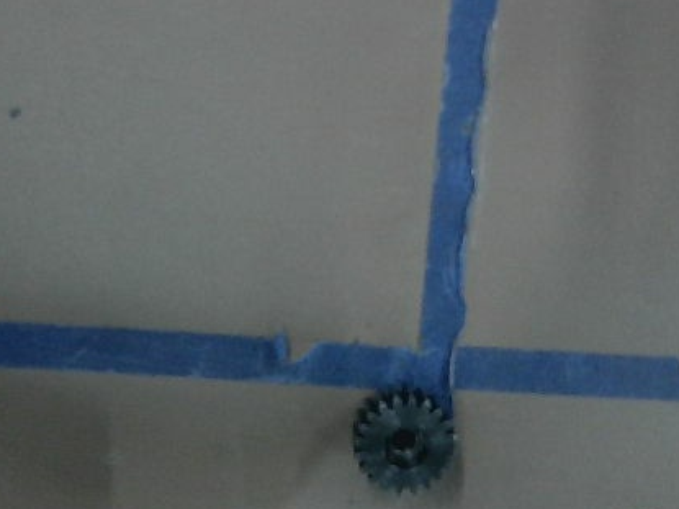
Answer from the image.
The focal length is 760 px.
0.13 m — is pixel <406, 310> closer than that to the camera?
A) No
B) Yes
A)
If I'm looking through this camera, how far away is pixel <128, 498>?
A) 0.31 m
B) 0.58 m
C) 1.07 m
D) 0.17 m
D)
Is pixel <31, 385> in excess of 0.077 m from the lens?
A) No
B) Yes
B)
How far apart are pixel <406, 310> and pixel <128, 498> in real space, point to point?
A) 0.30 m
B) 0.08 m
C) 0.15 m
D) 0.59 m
B)
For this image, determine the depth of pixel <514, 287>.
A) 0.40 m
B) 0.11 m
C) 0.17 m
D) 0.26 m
C)
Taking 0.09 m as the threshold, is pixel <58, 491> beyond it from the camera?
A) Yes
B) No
A)
